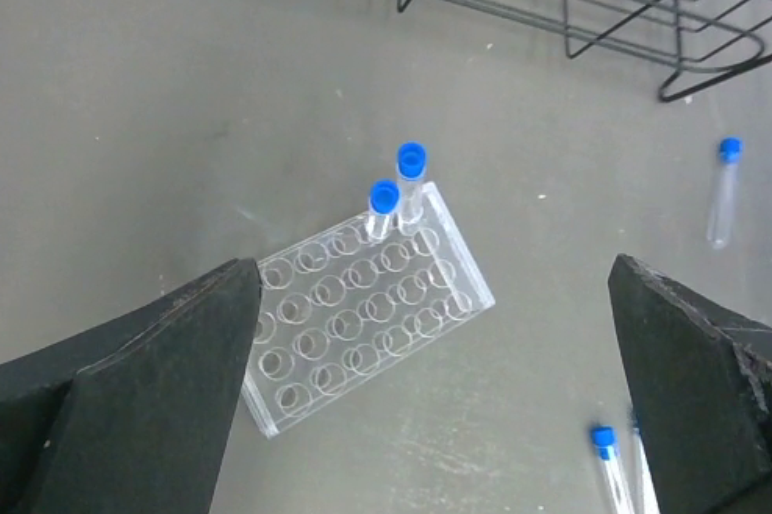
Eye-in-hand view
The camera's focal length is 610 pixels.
Query: Suppose someone exchanges the positions of the small vial near (x=383, y=197) and the blue-capped test tube near (x=605, y=442); where would the blue-capped test tube near (x=605, y=442) sit relative to the small vial near (x=383, y=197) in the photo, right or left?
Result: Left.
Query: In the horizontal range covered by the blue-capped test tube near (x=605, y=442) and the small vial near (x=383, y=197), is the small vial near (x=383, y=197) at the left or right end?
Result: Left.
